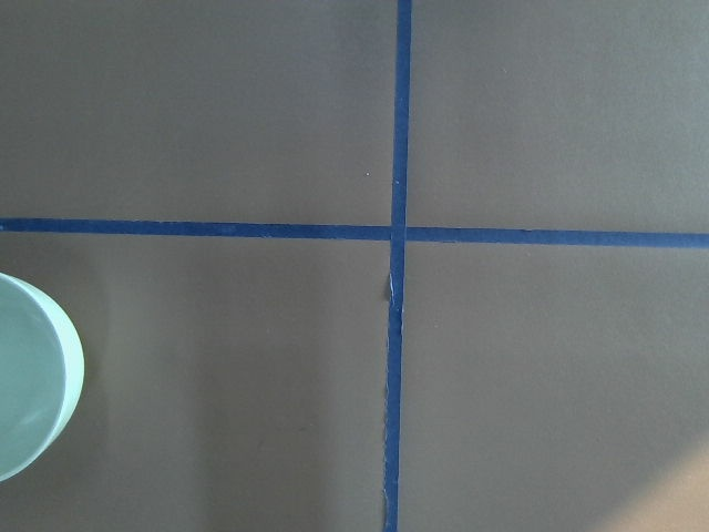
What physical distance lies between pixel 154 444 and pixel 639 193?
0.385m

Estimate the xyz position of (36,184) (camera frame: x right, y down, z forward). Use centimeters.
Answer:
(-23.2, -5.8, 37.1)

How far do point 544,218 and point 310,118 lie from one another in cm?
18.0

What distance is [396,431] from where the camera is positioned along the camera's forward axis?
0.359 meters

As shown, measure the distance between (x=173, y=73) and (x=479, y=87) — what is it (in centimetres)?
21.9

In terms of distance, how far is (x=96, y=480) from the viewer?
14.39 inches

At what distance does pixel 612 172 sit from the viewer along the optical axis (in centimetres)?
35.8

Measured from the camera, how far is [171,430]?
0.364 m

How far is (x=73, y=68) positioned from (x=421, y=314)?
1.012 ft

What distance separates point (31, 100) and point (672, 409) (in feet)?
1.663

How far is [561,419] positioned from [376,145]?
0.231 m

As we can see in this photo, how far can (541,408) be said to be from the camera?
1.167 feet

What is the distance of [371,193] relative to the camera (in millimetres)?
363

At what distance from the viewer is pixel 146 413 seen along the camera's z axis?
14.38 inches

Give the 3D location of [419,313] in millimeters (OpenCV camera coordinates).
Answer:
(45, 34, 360)

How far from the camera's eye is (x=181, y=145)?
1.208ft

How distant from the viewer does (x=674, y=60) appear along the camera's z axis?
1.174ft

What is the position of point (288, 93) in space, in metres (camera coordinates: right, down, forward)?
(-0.048, -0.122, 0.366)
